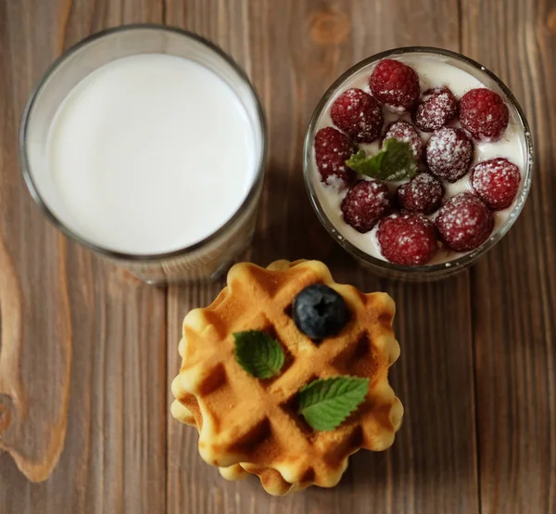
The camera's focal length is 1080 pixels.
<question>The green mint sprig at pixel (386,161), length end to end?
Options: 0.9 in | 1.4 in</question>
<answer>0.9 in</answer>
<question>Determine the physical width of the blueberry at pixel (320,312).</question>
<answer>0.7 in</answer>
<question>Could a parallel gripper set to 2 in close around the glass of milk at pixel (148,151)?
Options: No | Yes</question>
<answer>No</answer>
